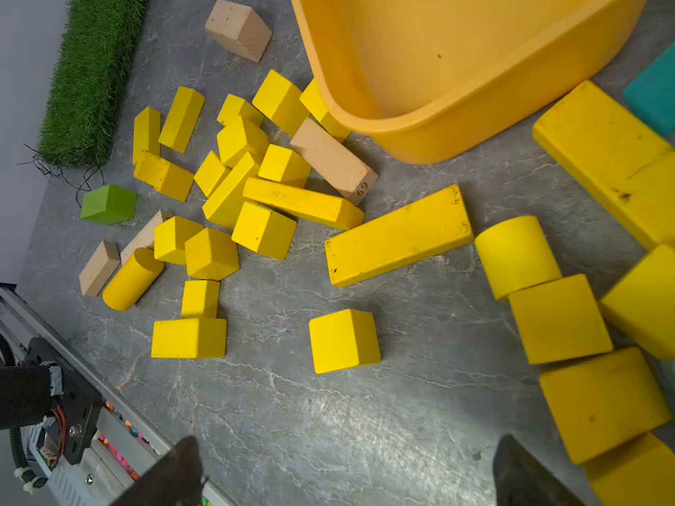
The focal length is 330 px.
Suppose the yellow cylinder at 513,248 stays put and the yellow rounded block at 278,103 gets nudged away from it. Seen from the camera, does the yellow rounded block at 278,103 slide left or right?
Left.

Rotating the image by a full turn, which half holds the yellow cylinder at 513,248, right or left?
Right.

